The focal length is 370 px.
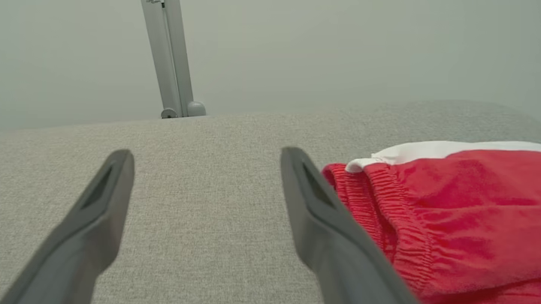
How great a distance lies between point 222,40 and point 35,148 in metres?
0.42

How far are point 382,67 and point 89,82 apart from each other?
606 mm

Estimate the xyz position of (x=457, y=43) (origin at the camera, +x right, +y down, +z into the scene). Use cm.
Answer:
(34.7, -20.7, 77.0)

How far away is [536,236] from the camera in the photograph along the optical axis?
220mm

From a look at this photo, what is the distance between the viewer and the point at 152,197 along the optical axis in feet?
1.12

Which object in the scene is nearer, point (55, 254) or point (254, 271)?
point (55, 254)

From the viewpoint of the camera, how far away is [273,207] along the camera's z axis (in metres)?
0.33

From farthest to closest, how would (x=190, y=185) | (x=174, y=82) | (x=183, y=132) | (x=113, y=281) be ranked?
1. (x=174, y=82)
2. (x=183, y=132)
3. (x=190, y=185)
4. (x=113, y=281)

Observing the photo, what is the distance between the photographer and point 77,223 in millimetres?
75

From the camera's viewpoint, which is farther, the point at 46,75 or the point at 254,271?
the point at 46,75

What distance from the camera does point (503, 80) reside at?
82.2 cm

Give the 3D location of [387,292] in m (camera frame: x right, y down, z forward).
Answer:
(0.020, 0.025, 0.072)

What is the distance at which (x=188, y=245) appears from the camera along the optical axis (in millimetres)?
296

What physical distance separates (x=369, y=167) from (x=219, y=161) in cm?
17.4

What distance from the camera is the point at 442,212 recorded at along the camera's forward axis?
24.2 centimetres

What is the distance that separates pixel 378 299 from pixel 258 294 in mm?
209

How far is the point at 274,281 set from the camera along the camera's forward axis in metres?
0.27

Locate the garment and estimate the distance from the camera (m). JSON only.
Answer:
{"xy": [509, 237], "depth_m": 0.218}
